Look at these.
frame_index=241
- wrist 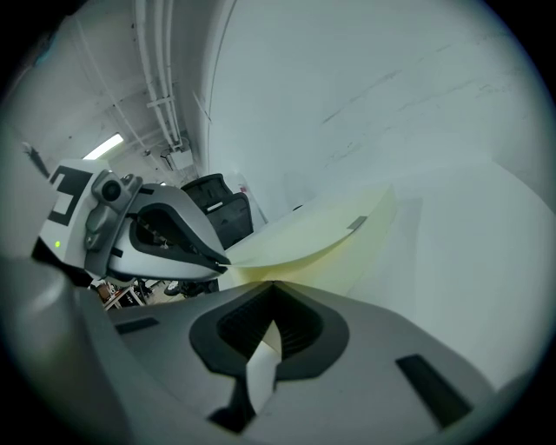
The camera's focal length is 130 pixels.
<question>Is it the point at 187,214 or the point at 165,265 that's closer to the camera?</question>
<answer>the point at 165,265</answer>
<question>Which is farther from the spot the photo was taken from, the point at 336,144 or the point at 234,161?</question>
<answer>the point at 234,161</answer>
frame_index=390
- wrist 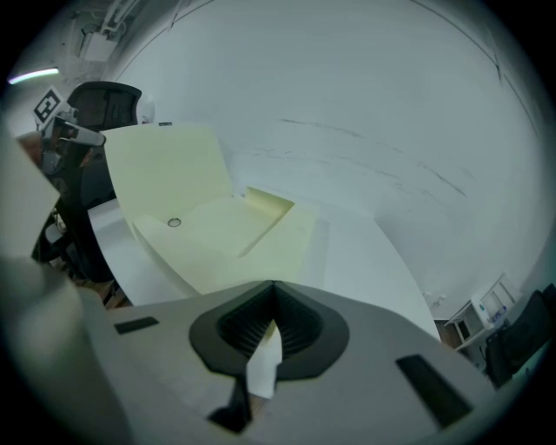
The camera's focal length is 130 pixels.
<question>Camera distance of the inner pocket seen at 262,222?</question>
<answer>about 31.1 cm</answer>
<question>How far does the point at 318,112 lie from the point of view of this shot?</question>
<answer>about 43.5 cm</answer>
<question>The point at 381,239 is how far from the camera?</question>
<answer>about 37.0 cm</answer>
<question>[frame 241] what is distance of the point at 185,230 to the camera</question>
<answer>about 9.8 cm</answer>
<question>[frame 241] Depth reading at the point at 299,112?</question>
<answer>about 51.4 cm</answer>
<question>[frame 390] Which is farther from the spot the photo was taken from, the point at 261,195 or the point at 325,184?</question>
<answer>the point at 325,184</answer>
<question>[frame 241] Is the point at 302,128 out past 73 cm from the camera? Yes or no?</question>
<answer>no</answer>
